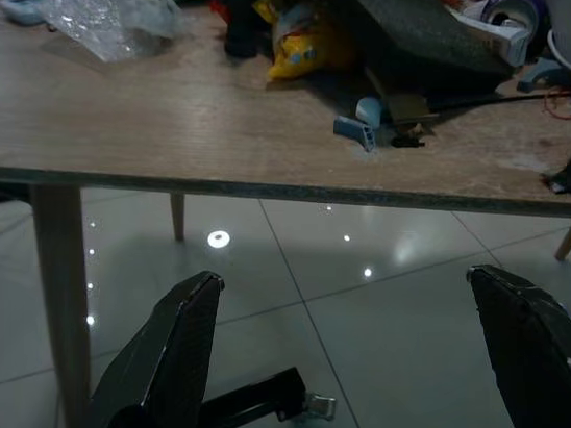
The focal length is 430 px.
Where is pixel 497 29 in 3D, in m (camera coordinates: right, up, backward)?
(0.186, 0.162, -0.359)

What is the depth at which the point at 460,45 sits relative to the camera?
312mm

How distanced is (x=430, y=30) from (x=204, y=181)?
0.666ft

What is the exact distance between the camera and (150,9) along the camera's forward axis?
1.206 ft

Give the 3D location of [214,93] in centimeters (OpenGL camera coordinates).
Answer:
(-5.2, 8.9, -31.2)

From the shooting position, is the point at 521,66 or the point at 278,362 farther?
the point at 278,362

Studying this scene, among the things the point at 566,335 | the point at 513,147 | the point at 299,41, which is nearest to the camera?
the point at 566,335

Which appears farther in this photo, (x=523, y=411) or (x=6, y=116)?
(x=6, y=116)

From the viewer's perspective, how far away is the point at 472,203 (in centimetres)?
22.4

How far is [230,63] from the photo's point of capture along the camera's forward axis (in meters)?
0.357

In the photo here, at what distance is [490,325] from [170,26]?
0.382 meters

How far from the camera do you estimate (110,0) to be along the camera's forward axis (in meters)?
0.368

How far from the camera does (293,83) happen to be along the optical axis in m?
0.327

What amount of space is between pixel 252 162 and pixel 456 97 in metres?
0.168

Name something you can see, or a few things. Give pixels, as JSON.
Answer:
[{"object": "clear plastic bag", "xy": [113, 11]}]

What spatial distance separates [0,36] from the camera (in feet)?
1.235

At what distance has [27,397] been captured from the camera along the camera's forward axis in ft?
2.986

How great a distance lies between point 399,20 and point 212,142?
0.504 feet
